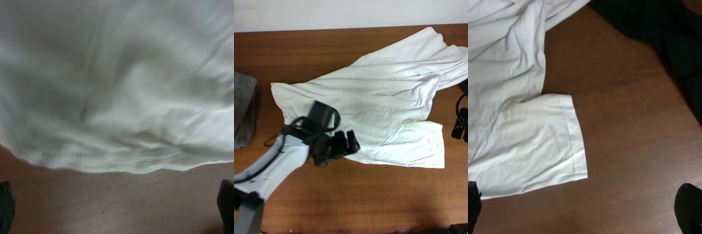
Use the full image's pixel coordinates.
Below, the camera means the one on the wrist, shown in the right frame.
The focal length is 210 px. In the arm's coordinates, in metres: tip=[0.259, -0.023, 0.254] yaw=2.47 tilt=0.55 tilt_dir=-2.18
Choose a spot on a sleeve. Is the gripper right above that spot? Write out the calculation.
Sleeve: pixel (546, 143)
Spot straight below the gripper: (584, 155)
Gap right in the image ~ -0.063 m
Gap up in the image ~ 0.020 m
Image right, in the arm's axes = (cos(yaw), sin(yaw)) = (cos(2.47), sin(2.47)) = (-0.783, 0.622)
Image up, in the arm's axes = (-sin(yaw), cos(yaw)) = (-0.622, -0.783)
Move = gap right * image right + gap up * image up = -0.063 * (-0.783, 0.622) + 0.020 * (-0.622, -0.783) = (0.037, -0.055) m
Goal = tip + move = (0.259, -0.023) + (0.037, -0.055) = (0.296, -0.078) m
Distance to move = sqrt(0.037**2 + (-0.055)**2) = 0.066 m
Lined up (within 0.02 m)? 0.066 >= 0.02, so no
